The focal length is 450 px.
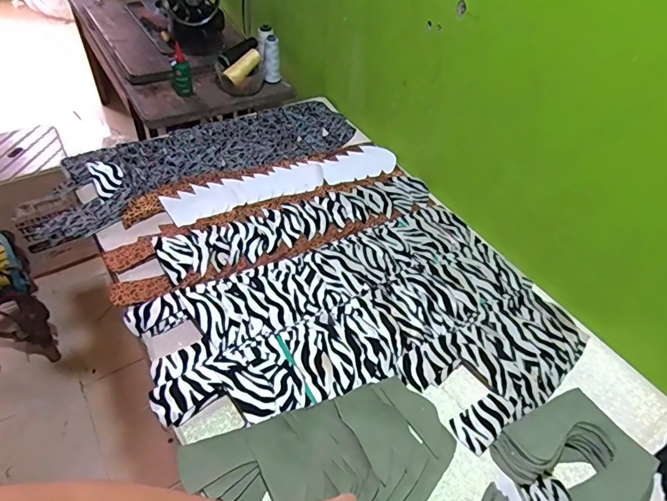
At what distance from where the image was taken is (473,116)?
2.562 ft

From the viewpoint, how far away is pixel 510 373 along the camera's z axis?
64.6 centimetres

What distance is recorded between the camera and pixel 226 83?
1.146 meters

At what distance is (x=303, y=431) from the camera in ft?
1.832

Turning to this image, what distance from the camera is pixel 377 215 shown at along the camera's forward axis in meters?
0.867

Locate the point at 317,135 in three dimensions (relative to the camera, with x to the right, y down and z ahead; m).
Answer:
(-0.037, -0.267, 1.048)

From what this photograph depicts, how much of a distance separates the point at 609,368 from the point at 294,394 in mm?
476

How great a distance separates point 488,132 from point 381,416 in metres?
0.495

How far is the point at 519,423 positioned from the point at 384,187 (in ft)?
1.681

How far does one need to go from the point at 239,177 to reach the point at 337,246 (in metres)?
0.265

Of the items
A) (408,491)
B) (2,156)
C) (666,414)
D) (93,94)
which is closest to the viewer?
(408,491)

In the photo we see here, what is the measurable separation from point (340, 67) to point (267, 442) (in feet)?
2.853

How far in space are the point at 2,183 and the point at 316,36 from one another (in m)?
1.051

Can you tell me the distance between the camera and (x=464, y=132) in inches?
31.87

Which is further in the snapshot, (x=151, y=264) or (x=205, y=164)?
(x=205, y=164)

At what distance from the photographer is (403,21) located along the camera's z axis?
2.765 ft

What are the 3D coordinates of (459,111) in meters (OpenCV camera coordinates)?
(0.224, -0.247, 0.802)

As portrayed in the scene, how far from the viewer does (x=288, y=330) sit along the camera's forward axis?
26.38 inches

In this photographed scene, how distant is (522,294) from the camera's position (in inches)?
29.75

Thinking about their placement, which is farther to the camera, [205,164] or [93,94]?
[93,94]

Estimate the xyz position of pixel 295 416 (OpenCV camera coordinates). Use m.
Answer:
(-0.047, 0.210, 0.570)

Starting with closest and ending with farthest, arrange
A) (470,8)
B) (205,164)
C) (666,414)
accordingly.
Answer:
(666,414), (470,8), (205,164)

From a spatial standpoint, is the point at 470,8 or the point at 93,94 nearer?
the point at 470,8
